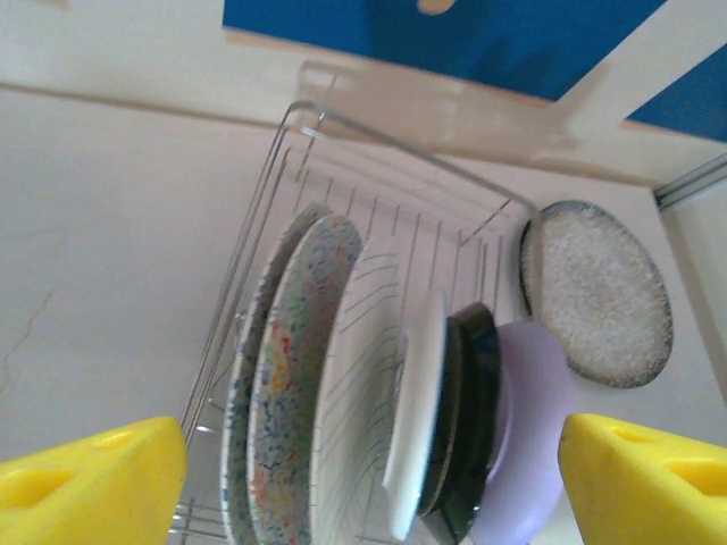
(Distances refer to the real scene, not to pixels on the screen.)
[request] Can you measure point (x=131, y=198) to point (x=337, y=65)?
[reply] Around 262 mm, point to point.
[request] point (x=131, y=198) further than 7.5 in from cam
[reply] yep
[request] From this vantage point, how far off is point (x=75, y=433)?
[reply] That's 379 mm.
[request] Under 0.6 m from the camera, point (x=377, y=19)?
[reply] yep
